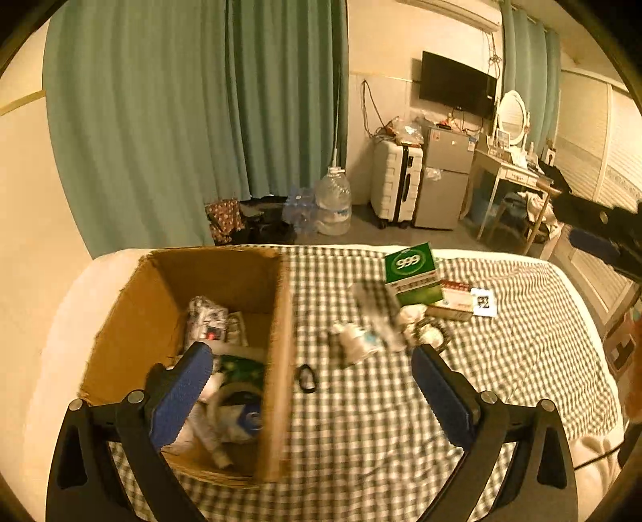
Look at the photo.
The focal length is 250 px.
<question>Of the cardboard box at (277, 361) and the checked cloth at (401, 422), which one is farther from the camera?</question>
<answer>The checked cloth.</answer>
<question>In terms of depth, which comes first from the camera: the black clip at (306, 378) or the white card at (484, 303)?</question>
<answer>The black clip.</answer>
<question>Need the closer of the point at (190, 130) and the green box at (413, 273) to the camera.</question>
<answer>The green box at (413, 273).</answer>
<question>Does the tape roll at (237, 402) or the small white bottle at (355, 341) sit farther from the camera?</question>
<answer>The small white bottle.</answer>
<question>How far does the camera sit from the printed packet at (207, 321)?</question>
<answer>35.9 cm.</answer>
